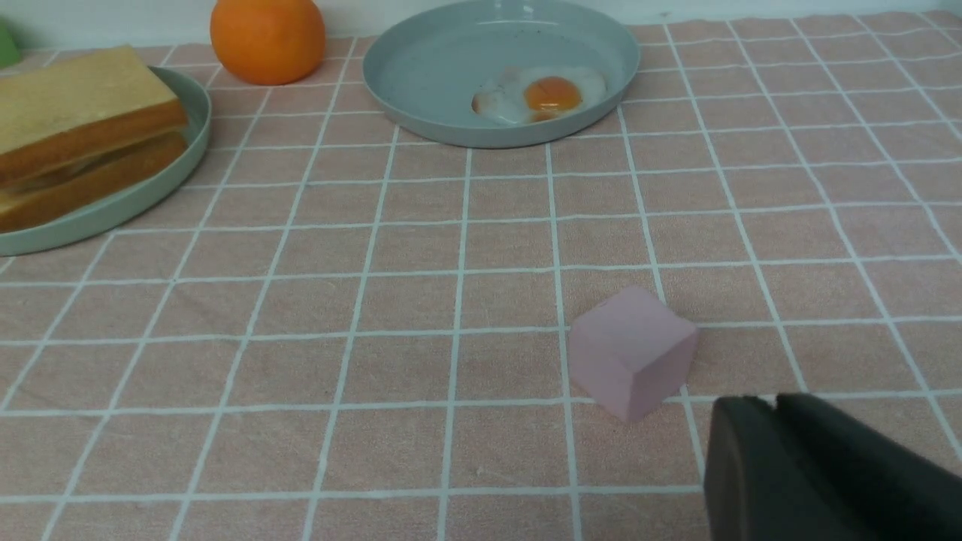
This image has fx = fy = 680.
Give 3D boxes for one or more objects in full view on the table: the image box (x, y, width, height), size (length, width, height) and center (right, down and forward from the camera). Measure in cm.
1. pink cube: [567, 286, 131, 137]; [3.6, 3.4, 3.8]; [5.9, 3.7, 26.7] cm

